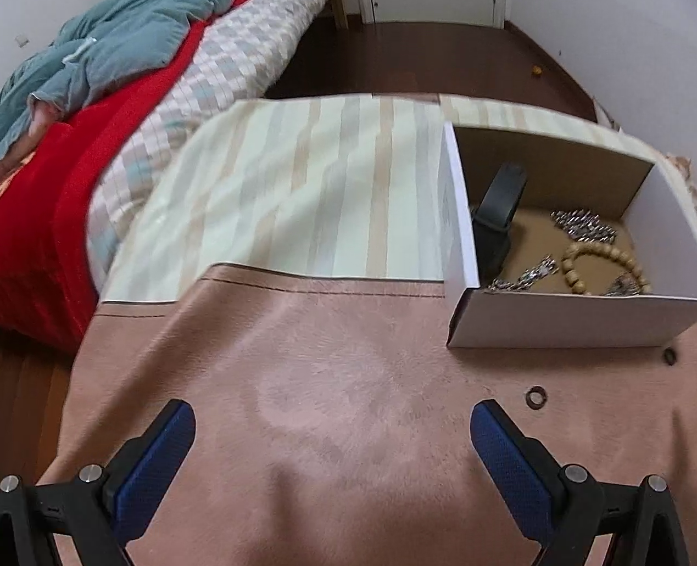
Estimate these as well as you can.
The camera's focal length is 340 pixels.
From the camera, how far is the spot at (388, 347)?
19.3 centimetres
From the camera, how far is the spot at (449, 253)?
18.7 centimetres
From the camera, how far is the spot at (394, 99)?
31.4 centimetres
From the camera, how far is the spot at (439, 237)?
22.8 centimetres
